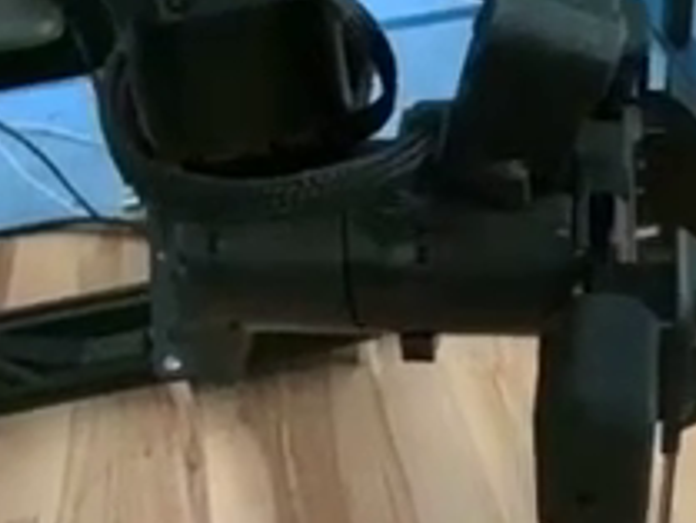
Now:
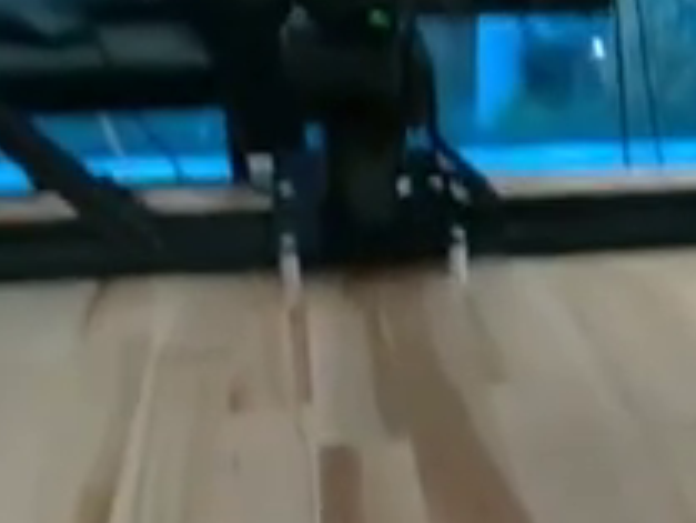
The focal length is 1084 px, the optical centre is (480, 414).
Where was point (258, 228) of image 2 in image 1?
[137, 342]
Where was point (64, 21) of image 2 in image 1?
out of view
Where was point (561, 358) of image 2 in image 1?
[484, 499]
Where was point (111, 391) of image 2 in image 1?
out of view
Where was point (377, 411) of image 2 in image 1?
out of view
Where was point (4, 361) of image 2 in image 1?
out of view
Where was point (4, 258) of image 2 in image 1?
out of view
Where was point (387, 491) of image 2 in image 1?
out of view
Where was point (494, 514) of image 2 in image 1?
out of view
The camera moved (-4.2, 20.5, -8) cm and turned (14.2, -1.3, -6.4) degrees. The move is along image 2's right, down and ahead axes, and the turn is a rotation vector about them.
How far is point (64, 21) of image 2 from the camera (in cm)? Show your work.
Match in image 1: out of view, so can't triangulate
Depth ≈ 96.7 cm
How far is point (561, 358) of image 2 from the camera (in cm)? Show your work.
Match in image 1: (484, 499)
Lens distortion: small
With the camera's turn undone = (484, 499) rotated by (-14.2, 1.3, 6.4) degrees = (484, 781)
Shift in y = 781 - 358 = 423 px
Pixels from centre = 781 - 414 = 367 px
Depth = (focal length * move down - pixels from centre * move ahead) / shift = (1084 * 20.5 - 367 * (-8)) / 423 = (22222 - (-2936)) / 423 = 25158 / 423 = 59.5 cm
